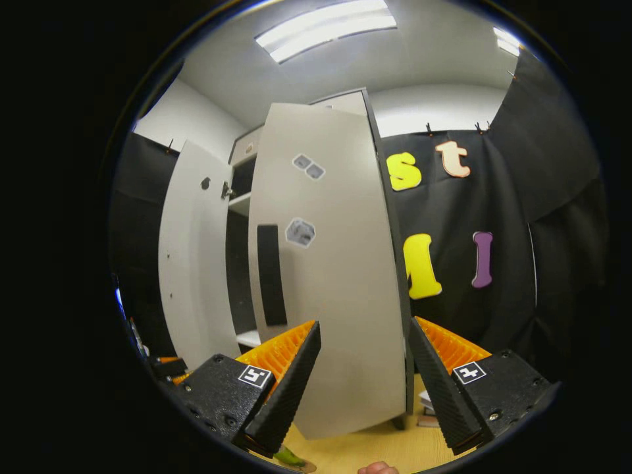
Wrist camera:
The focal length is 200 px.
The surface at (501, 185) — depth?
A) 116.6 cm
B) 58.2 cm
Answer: B)
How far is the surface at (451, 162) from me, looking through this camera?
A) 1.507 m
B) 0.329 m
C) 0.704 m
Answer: C)
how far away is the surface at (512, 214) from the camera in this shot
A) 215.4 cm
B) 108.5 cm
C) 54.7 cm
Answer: C)
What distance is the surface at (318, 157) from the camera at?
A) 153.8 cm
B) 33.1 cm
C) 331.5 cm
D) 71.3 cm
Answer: B)
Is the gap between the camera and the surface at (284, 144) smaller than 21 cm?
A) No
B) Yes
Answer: A)
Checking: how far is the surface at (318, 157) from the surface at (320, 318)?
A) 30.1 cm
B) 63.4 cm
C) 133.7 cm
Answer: A)
